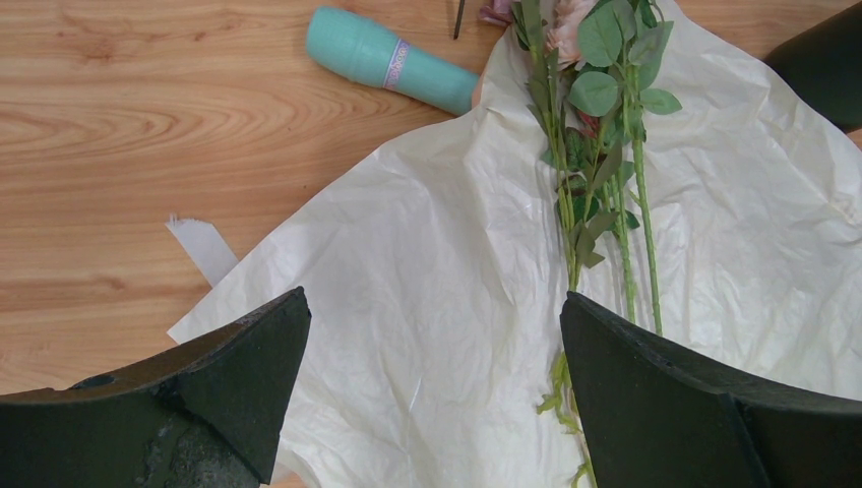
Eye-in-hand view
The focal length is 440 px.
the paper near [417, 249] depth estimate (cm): 29.4
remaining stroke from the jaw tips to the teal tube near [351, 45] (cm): 22.2
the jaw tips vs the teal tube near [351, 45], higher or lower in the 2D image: lower
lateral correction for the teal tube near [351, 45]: left
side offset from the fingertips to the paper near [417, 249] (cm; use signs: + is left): 1.3
